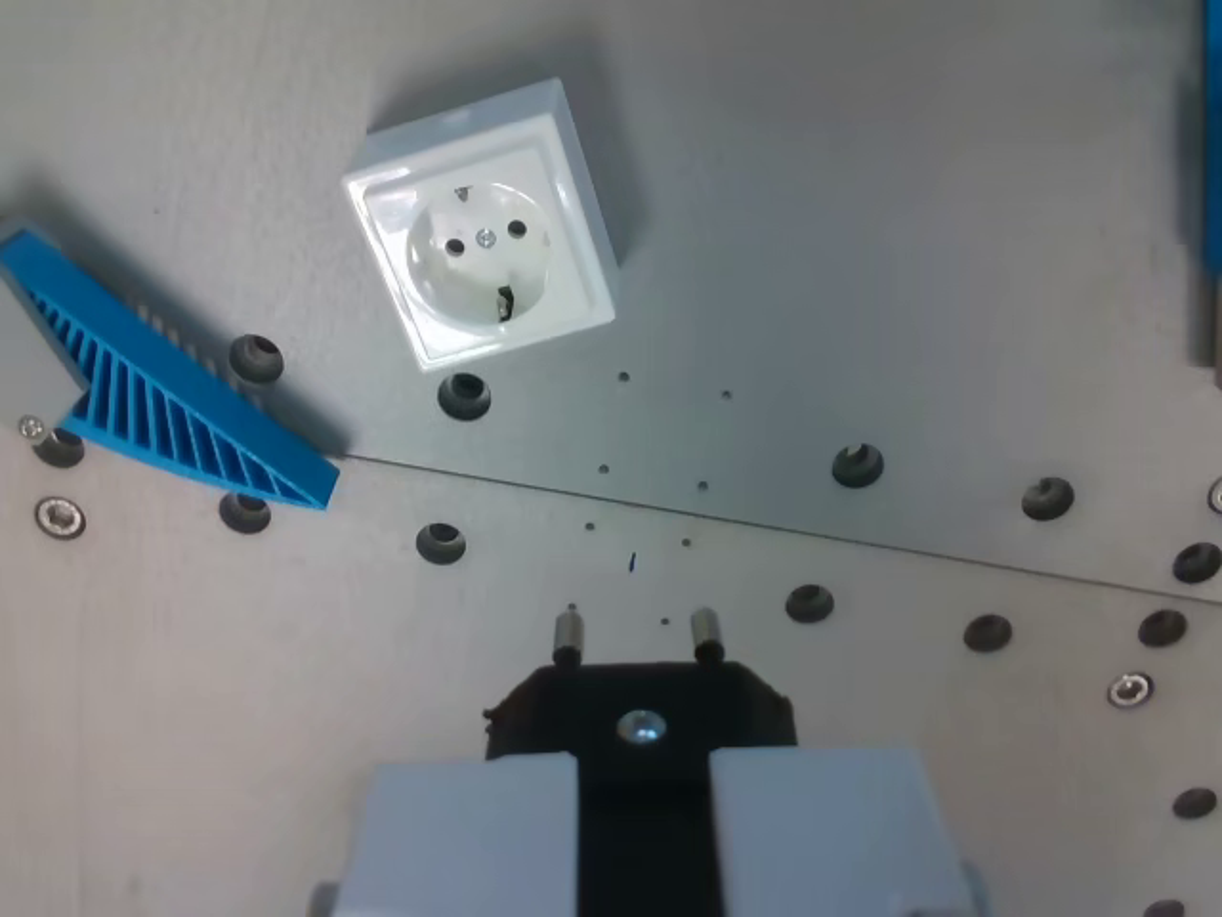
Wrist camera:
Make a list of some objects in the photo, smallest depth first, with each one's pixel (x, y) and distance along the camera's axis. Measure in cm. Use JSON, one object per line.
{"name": "white power socket", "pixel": [482, 222], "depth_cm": 33.2}
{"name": "blue plastic part", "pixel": [1213, 132], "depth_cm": 34.8}
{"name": "blue plastic part", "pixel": [146, 400], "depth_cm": 36.9}

